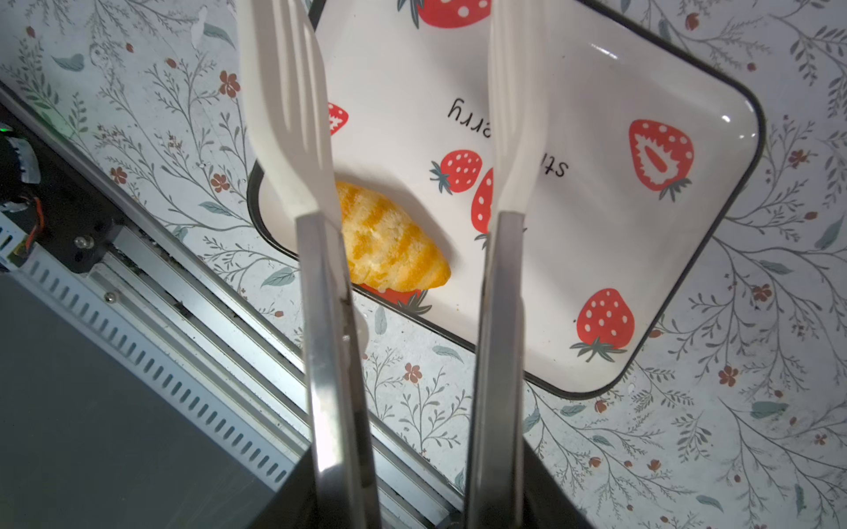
Distance from the claw tips to the metal rail @ column 182, row 298 is estimated at 11.4 inches.
Looking down the gripper's axis, the fingertips are behind the strawberry tray @ column 572, row 256 by 6.6 inches.
For alignment with the strawberry tray @ column 572, row 256, the direction of travel is right.
